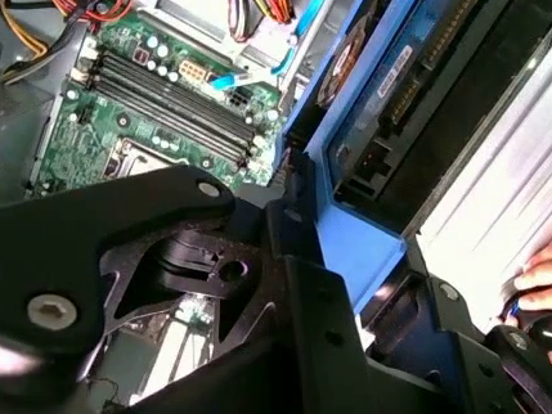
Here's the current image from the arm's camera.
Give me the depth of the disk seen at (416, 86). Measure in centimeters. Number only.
12.8
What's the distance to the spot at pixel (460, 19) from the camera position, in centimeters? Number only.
12.1
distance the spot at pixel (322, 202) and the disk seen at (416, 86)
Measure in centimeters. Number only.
3.8
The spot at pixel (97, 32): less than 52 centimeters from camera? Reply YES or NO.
YES
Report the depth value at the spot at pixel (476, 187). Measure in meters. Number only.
0.454
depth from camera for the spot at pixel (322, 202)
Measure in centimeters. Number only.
13.6
